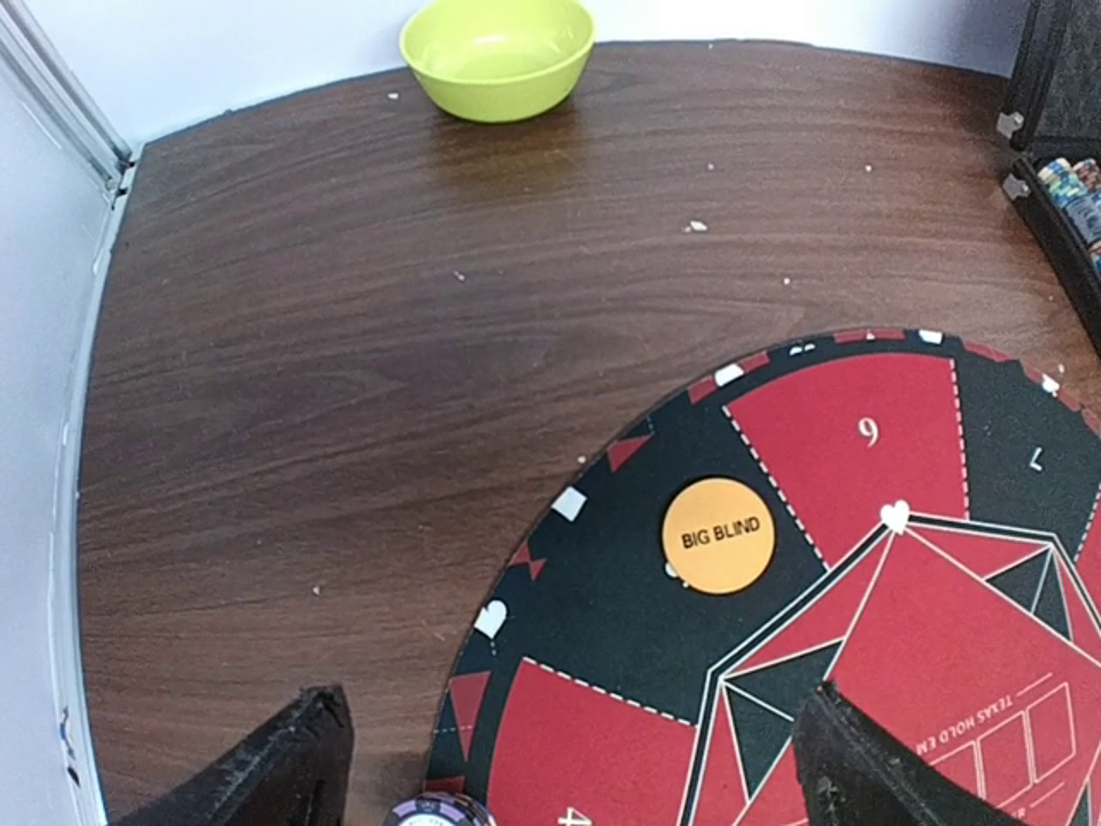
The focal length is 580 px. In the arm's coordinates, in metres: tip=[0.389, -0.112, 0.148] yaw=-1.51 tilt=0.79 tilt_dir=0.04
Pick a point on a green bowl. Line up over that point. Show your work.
Green bowl: at (494, 61)
Going straight down, the gripper lands at: (570, 675)
Gap right in the image: about -0.048 m
Gap up in the image: about 0.342 m
Image right, in the arm's axes = (cos(yaw), sin(yaw)) = (cos(-1.51), sin(-1.51)) = (0.061, -0.998)
Image up, in the arm's axes = (-sin(yaw), cos(yaw)) = (0.998, 0.061)
Move = gap right * image right + gap up * image up = -0.048 * (0.061, -0.998) + 0.342 * (0.998, 0.061) = (0.338, 0.069) m
Goal = tip + move = (0.389, -0.112) + (0.338, 0.069) = (0.727, -0.043) m
Length of the move = sqrt(0.338^2 + 0.069^2) = 0.345 m
Lined up to begin with (within 0.02 m)? 0.345 >= 0.02, so no
